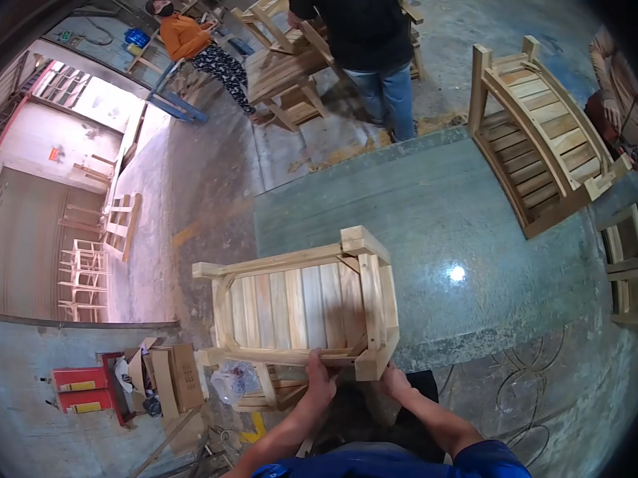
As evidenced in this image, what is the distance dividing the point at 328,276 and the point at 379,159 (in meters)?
0.593

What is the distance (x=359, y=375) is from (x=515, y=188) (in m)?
0.818

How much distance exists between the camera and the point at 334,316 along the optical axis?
0.573 metres

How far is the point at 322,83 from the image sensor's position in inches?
66.00

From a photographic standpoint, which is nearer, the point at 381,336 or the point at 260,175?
the point at 381,336

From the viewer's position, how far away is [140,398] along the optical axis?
1.122 m

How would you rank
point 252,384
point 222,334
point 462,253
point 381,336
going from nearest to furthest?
point 381,336 → point 222,334 → point 462,253 → point 252,384

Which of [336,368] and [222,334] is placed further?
[222,334]

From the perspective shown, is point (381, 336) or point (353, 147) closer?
point (381, 336)

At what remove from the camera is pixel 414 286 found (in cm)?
80.4

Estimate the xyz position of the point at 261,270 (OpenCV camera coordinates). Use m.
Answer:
(-0.160, 0.089, 0.673)

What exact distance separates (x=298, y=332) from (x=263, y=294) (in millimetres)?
146

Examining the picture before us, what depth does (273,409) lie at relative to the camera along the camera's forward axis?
928 millimetres

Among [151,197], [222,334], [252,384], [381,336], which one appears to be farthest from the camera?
[151,197]

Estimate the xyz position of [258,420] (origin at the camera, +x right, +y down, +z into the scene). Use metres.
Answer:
(-0.392, 1.250, 1.305)

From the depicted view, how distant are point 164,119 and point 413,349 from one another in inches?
170.53

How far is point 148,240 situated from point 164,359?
1556 millimetres

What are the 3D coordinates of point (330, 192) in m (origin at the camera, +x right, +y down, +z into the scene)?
(0.050, -0.194, 1.004)

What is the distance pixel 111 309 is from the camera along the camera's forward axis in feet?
8.192

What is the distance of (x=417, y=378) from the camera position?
0.994 m

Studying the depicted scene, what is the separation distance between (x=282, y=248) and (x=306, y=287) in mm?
461

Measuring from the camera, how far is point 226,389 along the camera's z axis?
3.185 feet

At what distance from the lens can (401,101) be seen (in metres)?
0.965
